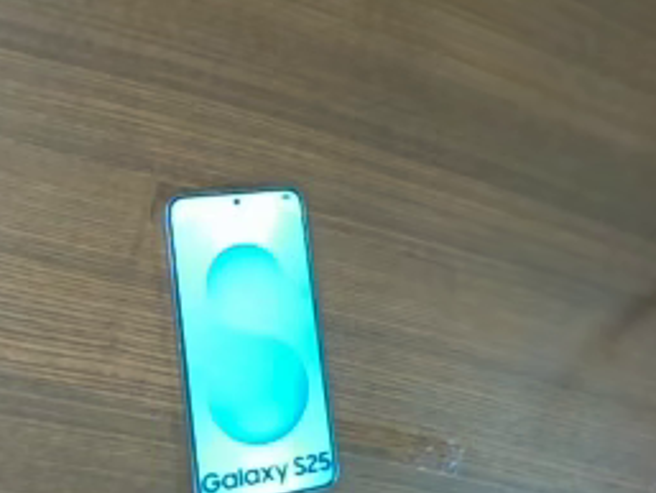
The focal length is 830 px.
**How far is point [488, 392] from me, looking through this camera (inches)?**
about 17.9 inches

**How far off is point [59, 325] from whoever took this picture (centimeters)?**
about 36.7 centimeters

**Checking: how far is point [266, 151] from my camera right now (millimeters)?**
about 417 millimeters

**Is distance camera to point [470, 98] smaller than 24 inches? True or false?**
true

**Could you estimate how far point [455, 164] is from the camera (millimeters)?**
about 462 millimeters

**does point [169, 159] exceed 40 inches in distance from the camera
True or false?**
false

